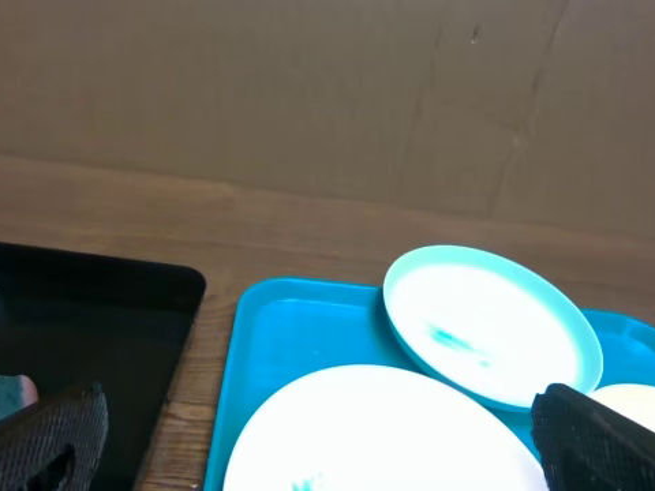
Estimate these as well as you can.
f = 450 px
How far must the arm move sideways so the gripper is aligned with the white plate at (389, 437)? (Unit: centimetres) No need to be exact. Right by 4 centimetres.
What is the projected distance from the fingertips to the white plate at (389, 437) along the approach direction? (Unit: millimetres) 134 millimetres.
